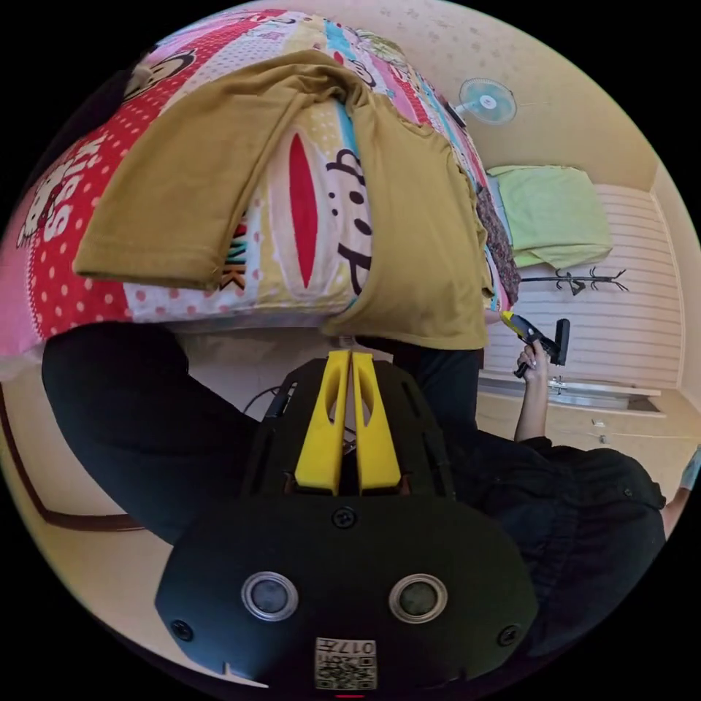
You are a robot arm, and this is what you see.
Tell me which of the spot at (350, 283) and the spot at (339, 224) is more distant from the lens.

The spot at (350, 283)

Which has the lower depth value, the spot at (323, 238) or the spot at (252, 393)?

The spot at (323, 238)

Which sits closer to the camera, the spot at (396, 295) or the spot at (509, 274), in this frame?

The spot at (396, 295)

how far apart the spot at (252, 393) and the spot at (396, 295)

66.0 cm

What is the distance between the camera and the spot at (495, 218)?

66.6 cm

Could you work out the distance between the spot at (323, 238) and the spot at (495, 218)?

97.6 cm

Say how far the spot at (339, 224) is from the spot at (509, 274).

102.2 cm

